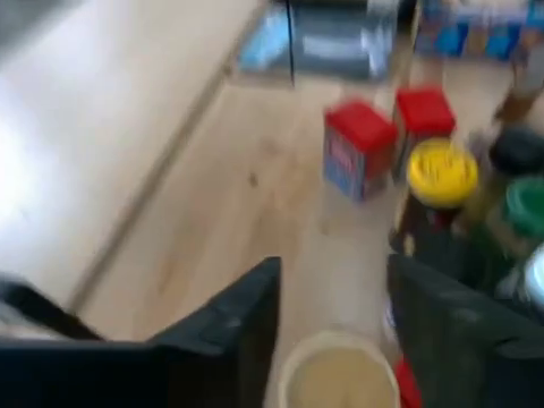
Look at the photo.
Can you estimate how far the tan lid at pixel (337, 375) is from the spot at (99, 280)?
0.132 metres
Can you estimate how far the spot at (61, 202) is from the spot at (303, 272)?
0.202 metres
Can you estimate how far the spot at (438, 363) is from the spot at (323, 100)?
0.452 metres
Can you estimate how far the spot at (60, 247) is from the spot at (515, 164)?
0.310 metres
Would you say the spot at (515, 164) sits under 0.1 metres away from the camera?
no
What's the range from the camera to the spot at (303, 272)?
0.338 metres
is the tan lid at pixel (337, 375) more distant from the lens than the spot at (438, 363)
yes
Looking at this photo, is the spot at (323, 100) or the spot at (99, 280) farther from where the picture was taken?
the spot at (323, 100)
